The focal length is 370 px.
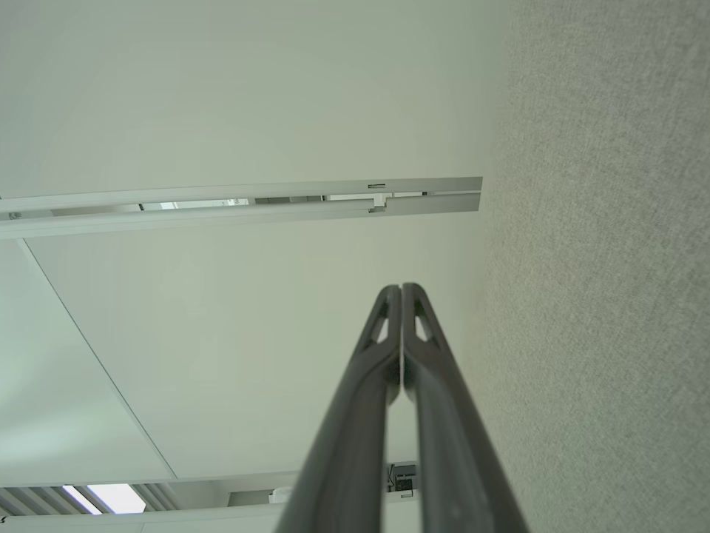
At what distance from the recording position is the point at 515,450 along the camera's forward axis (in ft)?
1.046

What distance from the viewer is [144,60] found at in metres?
0.643

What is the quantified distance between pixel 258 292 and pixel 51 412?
2.767 feet

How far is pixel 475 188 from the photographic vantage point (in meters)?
0.746

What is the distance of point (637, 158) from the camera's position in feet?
0.516

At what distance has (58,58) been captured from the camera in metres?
0.646

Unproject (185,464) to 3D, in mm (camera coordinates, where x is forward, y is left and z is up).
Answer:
(1309, 586, -687)

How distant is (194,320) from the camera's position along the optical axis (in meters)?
0.952

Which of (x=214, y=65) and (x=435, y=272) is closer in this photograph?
(x=214, y=65)

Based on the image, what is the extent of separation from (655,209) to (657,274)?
2.9cm

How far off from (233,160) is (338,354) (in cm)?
55.6

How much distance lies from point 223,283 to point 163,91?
1.363 ft

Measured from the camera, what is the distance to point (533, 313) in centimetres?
26.8

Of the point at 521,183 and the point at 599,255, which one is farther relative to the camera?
the point at 521,183

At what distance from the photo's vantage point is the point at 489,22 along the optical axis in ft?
1.913

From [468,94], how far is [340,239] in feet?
1.273

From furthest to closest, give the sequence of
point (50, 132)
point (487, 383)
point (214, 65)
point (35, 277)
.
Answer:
point (35, 277) > point (50, 132) > point (214, 65) > point (487, 383)

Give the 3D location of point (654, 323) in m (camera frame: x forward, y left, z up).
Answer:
(0.153, -0.136, -0.026)

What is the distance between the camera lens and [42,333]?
991 millimetres

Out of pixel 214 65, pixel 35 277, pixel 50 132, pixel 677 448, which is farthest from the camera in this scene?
pixel 35 277

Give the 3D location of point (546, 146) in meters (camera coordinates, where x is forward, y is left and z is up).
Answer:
(0.242, -0.133, 0.083)

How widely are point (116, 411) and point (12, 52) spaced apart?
3.163 feet

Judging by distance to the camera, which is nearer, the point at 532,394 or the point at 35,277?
the point at 532,394
